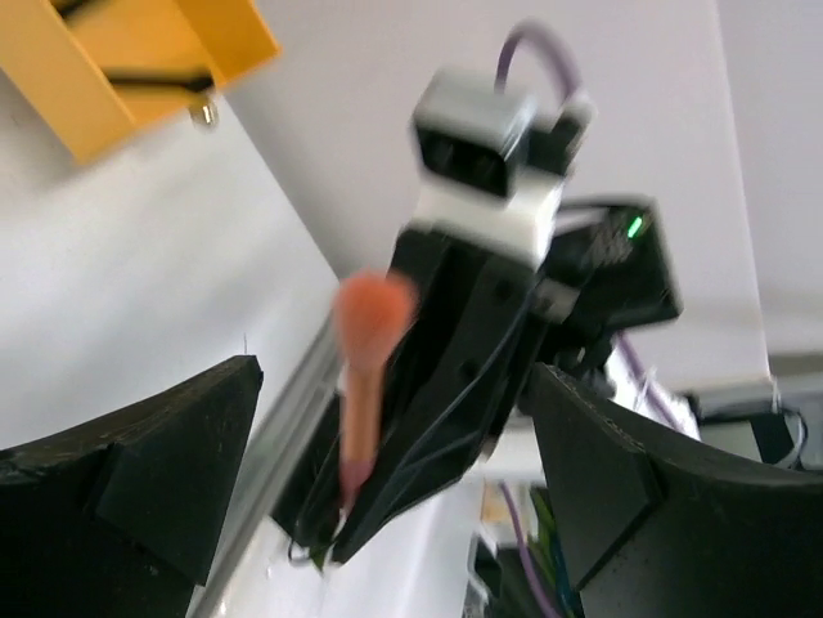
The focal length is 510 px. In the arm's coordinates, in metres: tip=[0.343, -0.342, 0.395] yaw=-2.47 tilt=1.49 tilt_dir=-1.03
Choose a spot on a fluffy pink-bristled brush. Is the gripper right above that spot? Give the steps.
Fluffy pink-bristled brush: at (376, 303)
Going straight down, the gripper lands at: (378, 373)
Offset right in the image: about -0.026 m
Offset up in the image: about 0.006 m
Image right, in the arm's axes = (cos(yaw), sin(yaw)) = (cos(-2.47), sin(-2.47)) = (-0.783, -0.622)
Image up, in the arm's axes = (-sin(yaw), cos(yaw)) = (0.622, -0.783)
Move = offset right * image right + offset up * image up = -0.026 * (-0.783, -0.622) + 0.006 * (0.622, -0.783) = (0.024, 0.011) m
New position = tip + move = (0.343, -0.342) + (0.024, 0.011) = (0.367, -0.331) m
Length of the move = sqrt(0.024^2 + 0.011^2) = 0.026 m
Lined up (within 0.02 m)? 0.026 >= 0.02, so no
